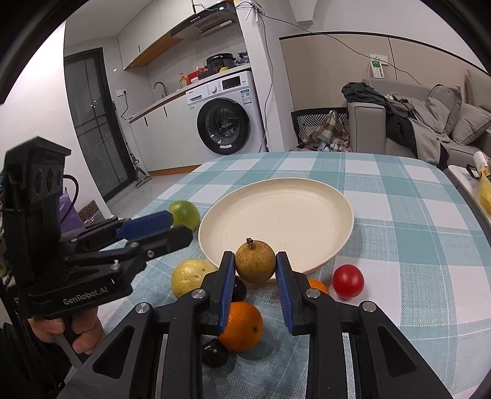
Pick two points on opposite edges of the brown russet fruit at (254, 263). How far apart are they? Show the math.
Physical span ≈ 2.7 cm
Edges: (249, 282), (261, 241)
Apparent span = √((261 - 249)² + (282 - 241)²) = 43 px
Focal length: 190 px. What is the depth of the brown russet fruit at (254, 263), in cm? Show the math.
Depth = focal length × physical span / apparent span = 190 × 2.7 / 43 = 11.9 cm
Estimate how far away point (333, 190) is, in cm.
24.9
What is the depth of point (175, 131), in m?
1.618
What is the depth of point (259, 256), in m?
0.110
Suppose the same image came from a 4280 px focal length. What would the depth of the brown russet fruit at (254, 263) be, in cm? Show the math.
Depth = focal length × physical span / apparent span = 4280 × 2.7 / 43 = 268.7 cm
